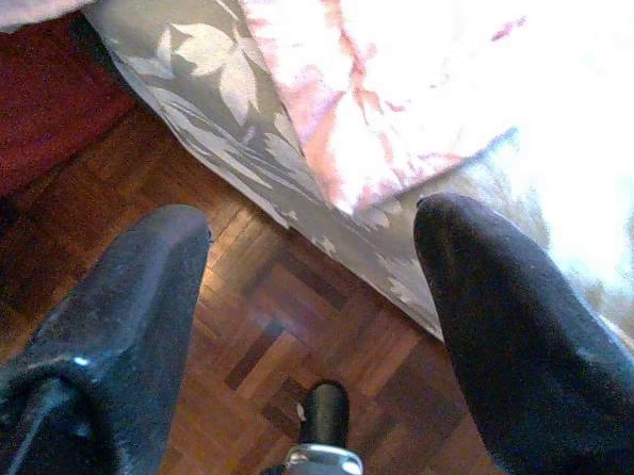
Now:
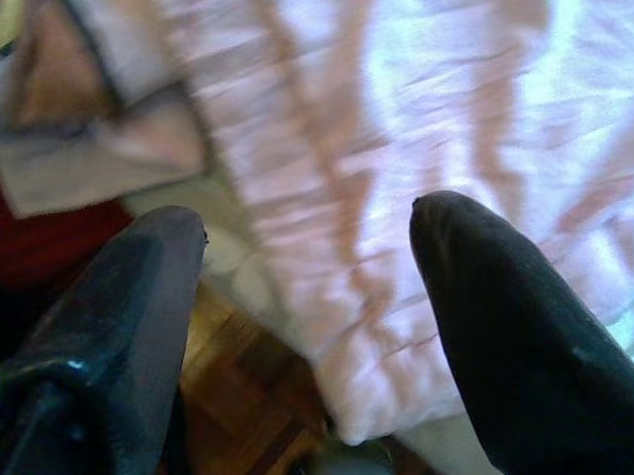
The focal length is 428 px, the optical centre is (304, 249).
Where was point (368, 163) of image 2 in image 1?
out of view
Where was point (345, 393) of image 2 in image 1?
[335, 167]
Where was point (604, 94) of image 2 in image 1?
out of view
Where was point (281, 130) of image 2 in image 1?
out of view
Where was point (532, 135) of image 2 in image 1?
out of view
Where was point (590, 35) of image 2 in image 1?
out of view
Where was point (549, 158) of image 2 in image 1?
out of view
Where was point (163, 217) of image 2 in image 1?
on the gripper
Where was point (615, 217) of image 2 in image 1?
out of view
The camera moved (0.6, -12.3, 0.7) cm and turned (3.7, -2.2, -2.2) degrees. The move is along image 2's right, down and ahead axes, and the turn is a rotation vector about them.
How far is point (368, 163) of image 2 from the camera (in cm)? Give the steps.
Match in image 1: out of view, so can't triangulate
Estimated depth: about 24.0 cm
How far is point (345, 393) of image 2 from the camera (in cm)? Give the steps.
Match in image 1: (335, 167)
Lens distortion: small
Without the rotation = (335, 167) rotated by (-3.7, 2.2, 2.2) degrees = (354, 197)
Shift in y = 197 - 393 = -196 px
Pixels from centre = 197 - 249 = -52 px
Depth = (focal length * move down - pixels from centre * move ahead) / shift = (428 * (-12.3) - (-52) * 0.7) / (-196) = (-5264.4 - (-36.4)) / (-196) = -5228 / (-196) = 26.7 cm
